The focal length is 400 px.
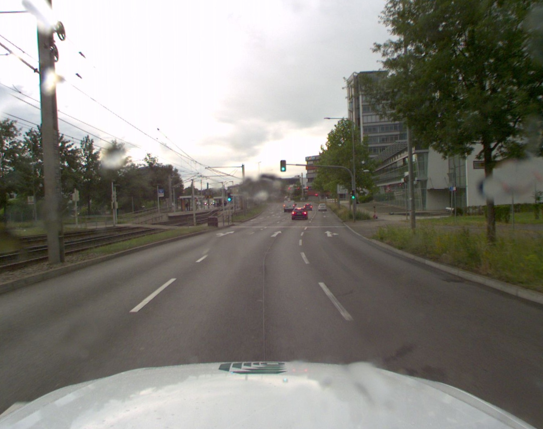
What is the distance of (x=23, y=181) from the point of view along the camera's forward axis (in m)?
41.4

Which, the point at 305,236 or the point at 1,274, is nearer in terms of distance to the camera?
the point at 1,274

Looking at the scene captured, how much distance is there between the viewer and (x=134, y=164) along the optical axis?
75.5m

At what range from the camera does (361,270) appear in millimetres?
10353

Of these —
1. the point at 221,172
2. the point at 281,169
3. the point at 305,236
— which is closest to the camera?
the point at 305,236

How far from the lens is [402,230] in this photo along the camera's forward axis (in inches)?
704

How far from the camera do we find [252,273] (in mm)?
9872

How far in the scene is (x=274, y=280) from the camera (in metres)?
8.88

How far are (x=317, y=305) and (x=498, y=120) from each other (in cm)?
659

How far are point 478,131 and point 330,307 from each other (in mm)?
5837

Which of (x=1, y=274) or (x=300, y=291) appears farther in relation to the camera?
(x=1, y=274)

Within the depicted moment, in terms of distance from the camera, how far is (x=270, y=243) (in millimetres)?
18636

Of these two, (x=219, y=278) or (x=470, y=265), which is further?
(x=470, y=265)

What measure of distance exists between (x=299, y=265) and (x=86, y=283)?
5509 mm

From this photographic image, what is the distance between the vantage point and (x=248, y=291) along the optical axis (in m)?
7.70

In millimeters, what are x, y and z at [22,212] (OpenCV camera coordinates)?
(-34871, -244, 54232)

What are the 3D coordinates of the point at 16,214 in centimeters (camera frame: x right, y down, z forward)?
(-3523, -6, 5334)

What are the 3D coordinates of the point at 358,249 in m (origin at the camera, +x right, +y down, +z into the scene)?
(3.24, 1.30, 15.69)

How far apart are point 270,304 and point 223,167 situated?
51533 millimetres

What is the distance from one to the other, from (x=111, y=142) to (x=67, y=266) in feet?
225

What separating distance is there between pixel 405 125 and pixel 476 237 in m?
4.16

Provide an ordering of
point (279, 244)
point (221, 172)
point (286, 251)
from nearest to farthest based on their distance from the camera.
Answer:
1. point (286, 251)
2. point (279, 244)
3. point (221, 172)

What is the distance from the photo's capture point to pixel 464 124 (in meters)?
9.40
